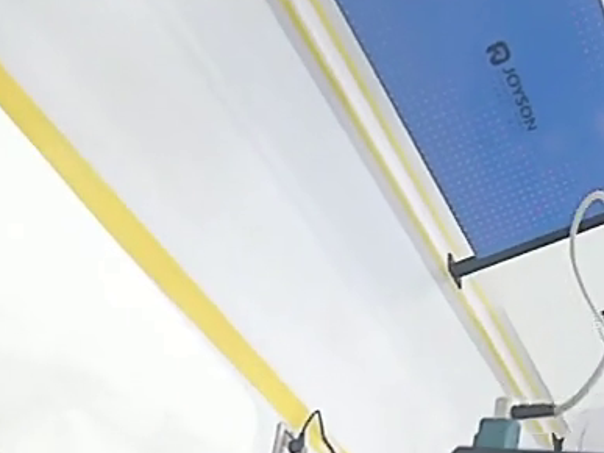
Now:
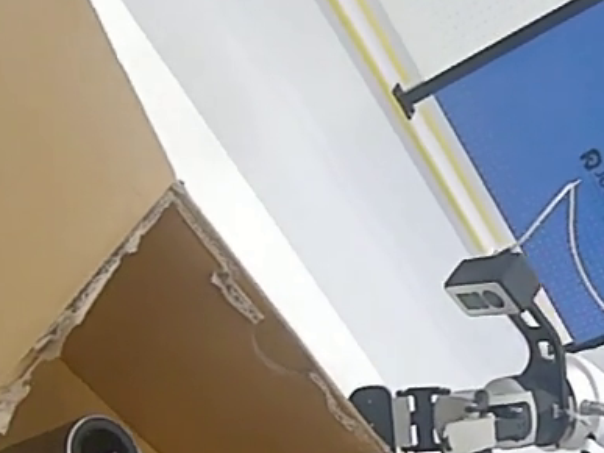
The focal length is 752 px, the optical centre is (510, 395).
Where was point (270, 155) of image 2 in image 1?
[107, 35]
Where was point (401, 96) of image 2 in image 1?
out of view
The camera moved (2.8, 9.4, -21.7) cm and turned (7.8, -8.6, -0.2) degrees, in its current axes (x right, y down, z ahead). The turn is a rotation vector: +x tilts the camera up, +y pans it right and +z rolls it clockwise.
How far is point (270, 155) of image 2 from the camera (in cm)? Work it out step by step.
In image 1: (107, 35)
Lens distortion: too large to triangulate
Estimated depth ≈ 206.3 cm
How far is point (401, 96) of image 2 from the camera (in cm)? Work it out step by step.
In image 1: out of view, so can't triangulate
Estimated depth ≈ 301.3 cm
